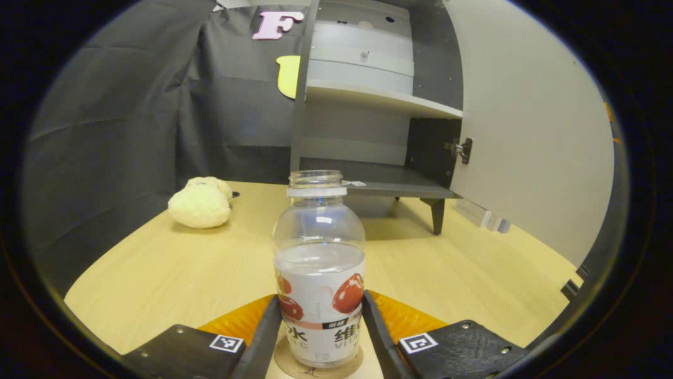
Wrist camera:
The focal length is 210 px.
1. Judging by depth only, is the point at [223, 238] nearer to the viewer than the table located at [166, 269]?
no
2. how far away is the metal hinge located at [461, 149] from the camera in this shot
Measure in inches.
14.8 in
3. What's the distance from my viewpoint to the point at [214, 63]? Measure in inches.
28.3 in
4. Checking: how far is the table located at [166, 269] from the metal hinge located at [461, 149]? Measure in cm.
63.9 cm
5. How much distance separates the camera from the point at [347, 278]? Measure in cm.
10.9 cm
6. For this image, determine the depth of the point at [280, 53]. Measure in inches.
33.7 in
